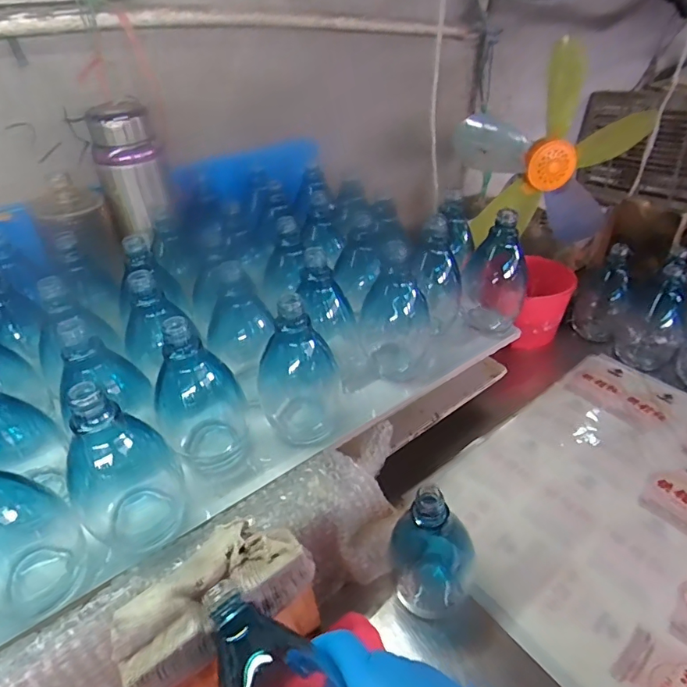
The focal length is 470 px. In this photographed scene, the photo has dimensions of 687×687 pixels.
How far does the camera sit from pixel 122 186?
556mm

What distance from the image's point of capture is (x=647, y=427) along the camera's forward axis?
57.7 cm

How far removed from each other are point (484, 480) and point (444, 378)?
125mm

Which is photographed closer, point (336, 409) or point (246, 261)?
point (336, 409)

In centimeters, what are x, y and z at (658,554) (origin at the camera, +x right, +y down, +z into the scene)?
(30.2, 20.3, 45.0)

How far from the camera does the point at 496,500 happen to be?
0.505m

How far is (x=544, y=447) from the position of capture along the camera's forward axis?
56.4 cm

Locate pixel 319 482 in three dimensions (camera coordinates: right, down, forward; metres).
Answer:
(-0.020, 0.116, 0.393)

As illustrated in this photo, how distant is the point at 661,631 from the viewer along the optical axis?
1.316 ft

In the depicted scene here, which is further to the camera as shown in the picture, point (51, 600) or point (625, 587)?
point (625, 587)

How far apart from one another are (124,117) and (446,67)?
2.093 feet

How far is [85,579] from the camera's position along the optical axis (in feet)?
1.130

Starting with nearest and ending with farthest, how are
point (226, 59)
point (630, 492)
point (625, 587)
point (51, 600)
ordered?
1. point (51, 600)
2. point (625, 587)
3. point (630, 492)
4. point (226, 59)

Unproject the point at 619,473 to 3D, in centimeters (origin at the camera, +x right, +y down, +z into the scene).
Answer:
(31.1, 14.6, 52.8)

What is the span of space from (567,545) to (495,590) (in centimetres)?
9.3

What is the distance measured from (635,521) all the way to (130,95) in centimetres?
72.8

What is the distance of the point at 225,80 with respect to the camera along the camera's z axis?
64.7 centimetres

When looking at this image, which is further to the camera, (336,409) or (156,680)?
(336,409)

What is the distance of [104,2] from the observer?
49.9 centimetres

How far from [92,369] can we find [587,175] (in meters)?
1.324

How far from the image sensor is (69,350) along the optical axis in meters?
0.356

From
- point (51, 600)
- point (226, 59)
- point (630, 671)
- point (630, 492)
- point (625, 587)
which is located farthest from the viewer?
point (226, 59)

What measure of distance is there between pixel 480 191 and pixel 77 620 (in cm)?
105.5
